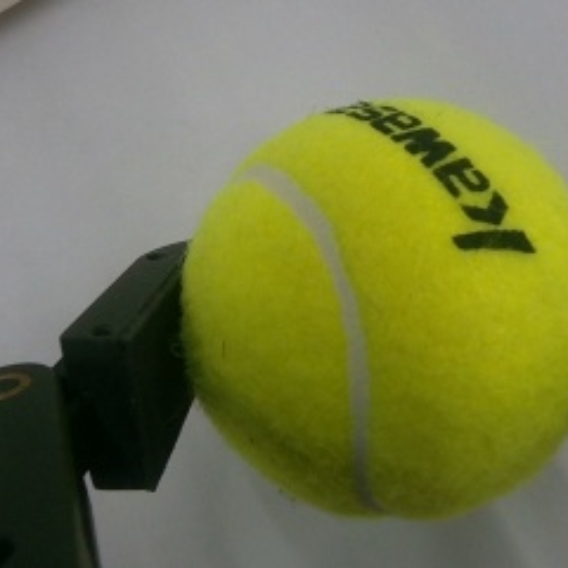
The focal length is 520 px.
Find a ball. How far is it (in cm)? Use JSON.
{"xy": [396, 304], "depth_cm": 6.4}
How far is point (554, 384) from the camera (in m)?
0.069
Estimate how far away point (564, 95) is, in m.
0.139
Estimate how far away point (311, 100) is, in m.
0.140
